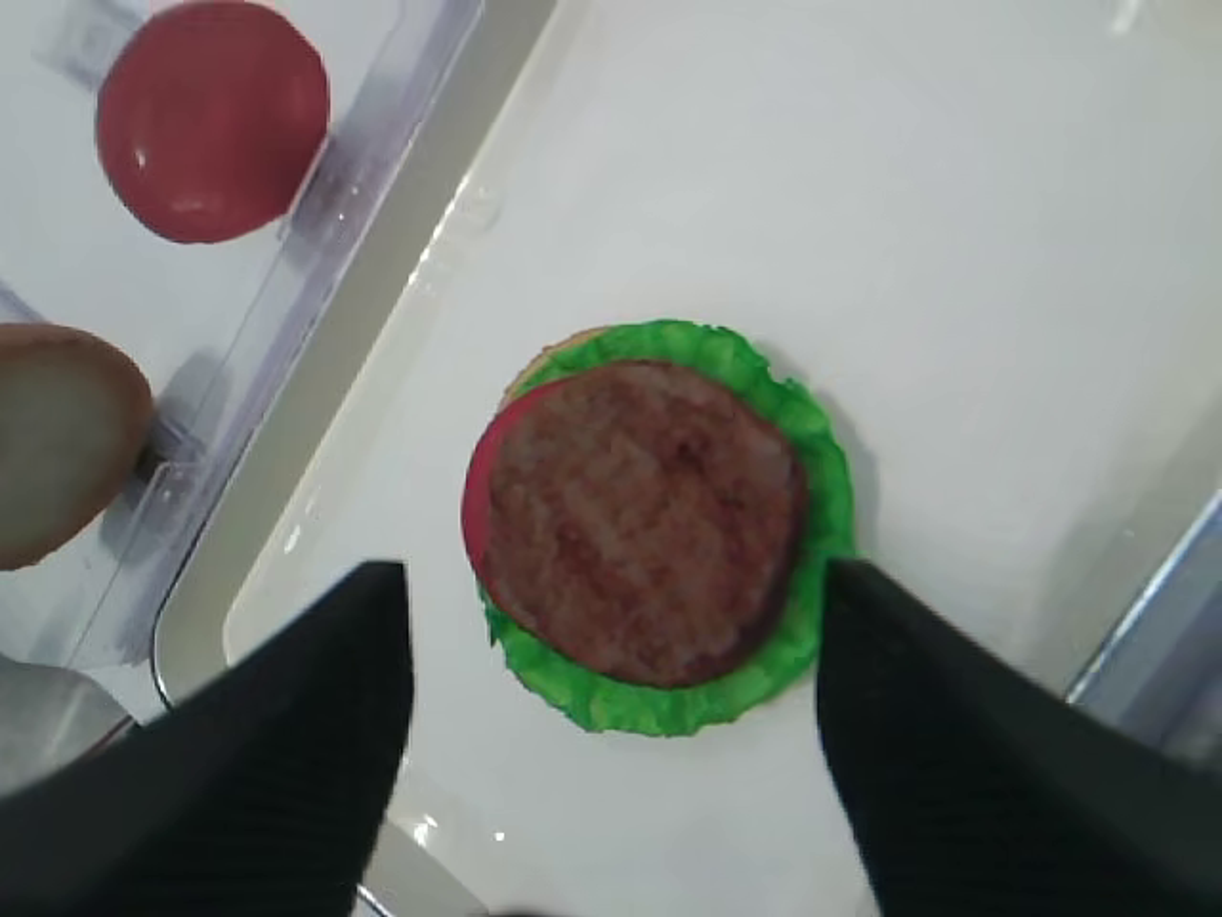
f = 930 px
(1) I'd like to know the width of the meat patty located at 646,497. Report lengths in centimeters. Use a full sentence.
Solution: Side to side, the width of the meat patty located at 646,497 is about 8.7 cm.
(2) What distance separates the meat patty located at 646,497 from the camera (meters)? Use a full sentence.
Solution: The depth of the meat patty located at 646,497 is 0.249 m.
